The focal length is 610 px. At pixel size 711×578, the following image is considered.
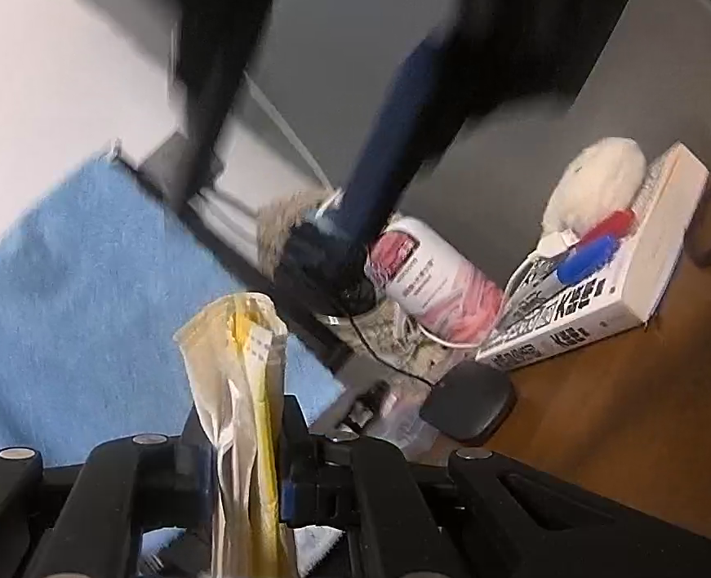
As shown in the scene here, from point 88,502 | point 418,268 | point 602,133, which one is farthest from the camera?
point 418,268

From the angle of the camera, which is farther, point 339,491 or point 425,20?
point 425,20

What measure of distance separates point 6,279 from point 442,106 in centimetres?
55.7

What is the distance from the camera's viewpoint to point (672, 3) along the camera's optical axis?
11.35 inches

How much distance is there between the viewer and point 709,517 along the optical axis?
0.157m

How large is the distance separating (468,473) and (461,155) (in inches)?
18.15

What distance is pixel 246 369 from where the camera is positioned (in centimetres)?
12.3

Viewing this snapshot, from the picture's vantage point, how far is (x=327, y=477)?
0.099m

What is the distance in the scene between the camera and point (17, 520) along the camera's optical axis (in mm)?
71

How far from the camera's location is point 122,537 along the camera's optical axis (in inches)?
2.61

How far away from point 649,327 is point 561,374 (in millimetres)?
77

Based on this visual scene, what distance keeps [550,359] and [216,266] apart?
364 mm

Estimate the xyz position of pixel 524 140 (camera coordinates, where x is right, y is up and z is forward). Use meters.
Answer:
(0.135, 0.114, 0.456)

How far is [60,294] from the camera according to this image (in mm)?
556

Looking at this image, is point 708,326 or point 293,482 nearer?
point 293,482

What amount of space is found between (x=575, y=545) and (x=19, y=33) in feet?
3.215

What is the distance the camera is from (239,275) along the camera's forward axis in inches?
24.43

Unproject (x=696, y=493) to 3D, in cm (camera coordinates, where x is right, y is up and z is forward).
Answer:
(11.6, -6.7, 17.1)

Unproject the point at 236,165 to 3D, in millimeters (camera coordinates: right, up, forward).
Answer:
(-157, 166, 791)

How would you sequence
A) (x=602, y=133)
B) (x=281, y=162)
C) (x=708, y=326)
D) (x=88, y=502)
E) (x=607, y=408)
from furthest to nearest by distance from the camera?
(x=281, y=162), (x=602, y=133), (x=607, y=408), (x=708, y=326), (x=88, y=502)

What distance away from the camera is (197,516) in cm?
9.5

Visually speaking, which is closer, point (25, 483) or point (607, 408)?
point (25, 483)

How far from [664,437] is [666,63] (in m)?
0.232
